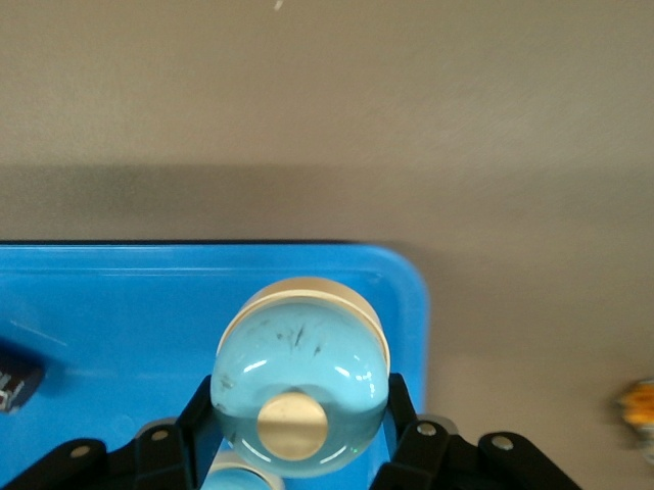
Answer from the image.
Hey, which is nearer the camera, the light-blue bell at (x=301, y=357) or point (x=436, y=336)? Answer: light-blue bell at (x=301, y=357)
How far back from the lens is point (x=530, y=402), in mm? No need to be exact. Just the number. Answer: 264
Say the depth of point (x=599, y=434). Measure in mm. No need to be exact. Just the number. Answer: 268
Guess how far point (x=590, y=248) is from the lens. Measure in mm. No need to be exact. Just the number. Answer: 241
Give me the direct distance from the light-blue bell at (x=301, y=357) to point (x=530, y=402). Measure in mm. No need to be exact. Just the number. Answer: 220
